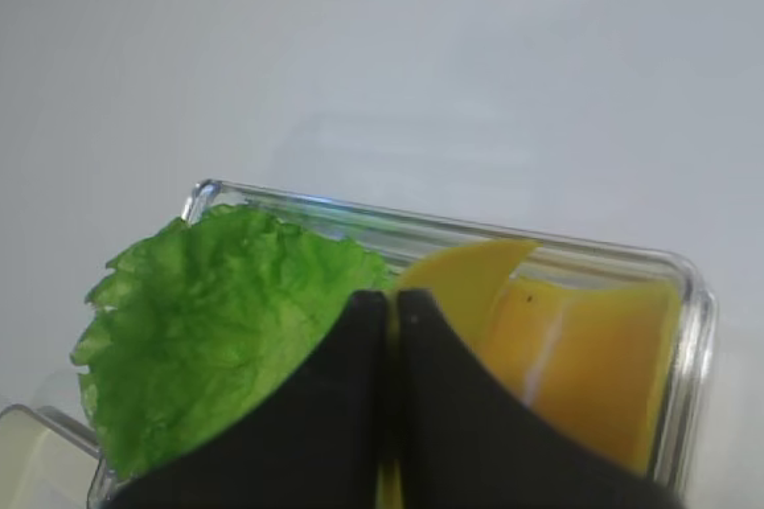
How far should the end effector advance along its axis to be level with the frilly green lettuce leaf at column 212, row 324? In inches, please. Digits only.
4.6
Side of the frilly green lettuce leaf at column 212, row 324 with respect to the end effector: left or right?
left
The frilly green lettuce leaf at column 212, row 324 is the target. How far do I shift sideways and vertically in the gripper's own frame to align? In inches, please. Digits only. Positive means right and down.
(-2.8, 2.8)
